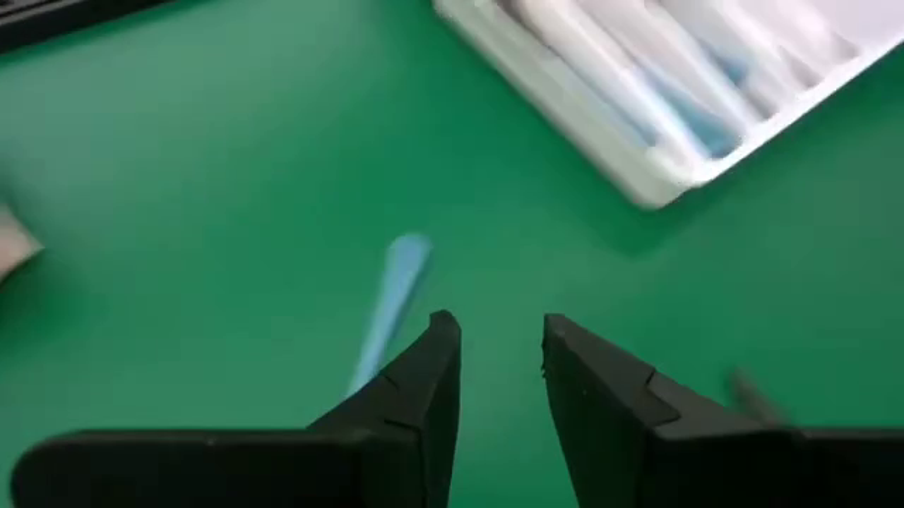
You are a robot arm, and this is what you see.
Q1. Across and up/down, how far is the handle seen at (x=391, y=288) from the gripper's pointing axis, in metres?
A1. 0.048 m to the left; 0.053 m down

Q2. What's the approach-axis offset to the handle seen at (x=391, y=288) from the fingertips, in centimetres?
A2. 15.2 cm

